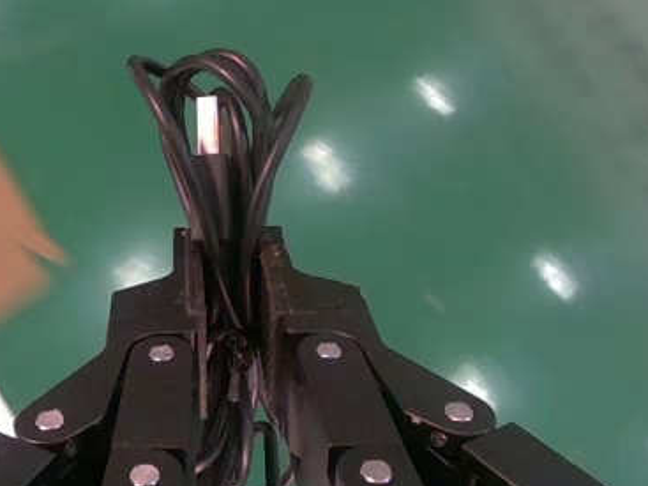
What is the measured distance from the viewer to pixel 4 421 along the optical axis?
457 millimetres

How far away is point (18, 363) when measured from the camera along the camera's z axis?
523mm

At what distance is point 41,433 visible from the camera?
9.4 cm

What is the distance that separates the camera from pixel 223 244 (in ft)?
0.486

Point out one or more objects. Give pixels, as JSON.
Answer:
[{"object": "coiled black cord", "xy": [216, 142]}]

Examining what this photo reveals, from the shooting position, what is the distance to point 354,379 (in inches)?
4.33

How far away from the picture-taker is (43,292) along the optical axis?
0.571m
